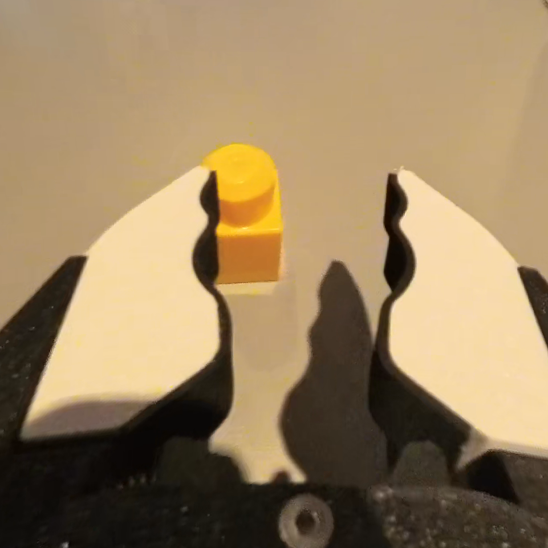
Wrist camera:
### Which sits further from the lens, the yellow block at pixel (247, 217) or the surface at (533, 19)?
the surface at (533, 19)

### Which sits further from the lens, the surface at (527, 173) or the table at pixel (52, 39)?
the table at pixel (52, 39)

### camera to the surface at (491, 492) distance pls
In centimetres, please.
approximately 6.5 cm

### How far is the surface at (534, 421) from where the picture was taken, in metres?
approximately 0.064 m

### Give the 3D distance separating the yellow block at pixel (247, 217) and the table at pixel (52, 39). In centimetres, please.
approximately 21.3 cm

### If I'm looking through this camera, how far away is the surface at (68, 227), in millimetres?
approximately 211 mm

